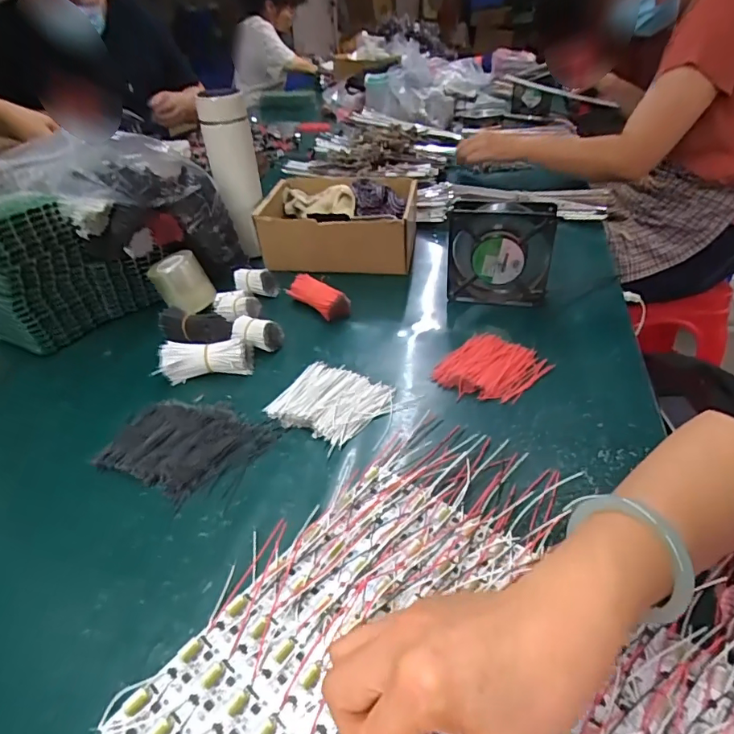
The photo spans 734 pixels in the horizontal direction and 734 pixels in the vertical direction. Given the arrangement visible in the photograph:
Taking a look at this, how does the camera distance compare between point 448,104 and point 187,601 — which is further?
point 448,104

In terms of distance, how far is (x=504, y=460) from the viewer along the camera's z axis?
0.41 meters

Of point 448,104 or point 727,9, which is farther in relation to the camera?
point 448,104

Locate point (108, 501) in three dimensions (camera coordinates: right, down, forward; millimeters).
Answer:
(-208, 108, 392)

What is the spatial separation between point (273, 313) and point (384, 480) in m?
0.30

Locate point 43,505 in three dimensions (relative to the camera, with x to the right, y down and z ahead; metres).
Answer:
(-0.257, 0.110, 0.388)

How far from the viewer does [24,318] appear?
1.750 feet

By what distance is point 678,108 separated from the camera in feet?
2.98

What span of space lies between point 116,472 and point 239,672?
207mm

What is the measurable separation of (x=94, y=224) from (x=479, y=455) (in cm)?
47.7

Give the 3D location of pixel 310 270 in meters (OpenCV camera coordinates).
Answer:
(-0.083, -0.140, 0.712)

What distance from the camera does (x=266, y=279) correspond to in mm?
641

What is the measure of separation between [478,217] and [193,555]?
449 mm

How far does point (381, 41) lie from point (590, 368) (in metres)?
1.61

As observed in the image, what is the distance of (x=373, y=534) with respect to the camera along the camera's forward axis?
0.36 metres

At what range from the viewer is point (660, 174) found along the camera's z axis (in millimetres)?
1009

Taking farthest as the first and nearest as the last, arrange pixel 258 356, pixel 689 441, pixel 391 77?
pixel 391 77
pixel 258 356
pixel 689 441

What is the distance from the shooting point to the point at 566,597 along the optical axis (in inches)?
9.44

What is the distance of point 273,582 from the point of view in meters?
0.33

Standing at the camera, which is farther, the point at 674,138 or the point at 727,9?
the point at 674,138

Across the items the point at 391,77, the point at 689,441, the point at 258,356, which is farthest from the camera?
the point at 391,77

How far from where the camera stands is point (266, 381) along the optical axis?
0.52 metres

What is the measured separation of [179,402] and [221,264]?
25.2 centimetres
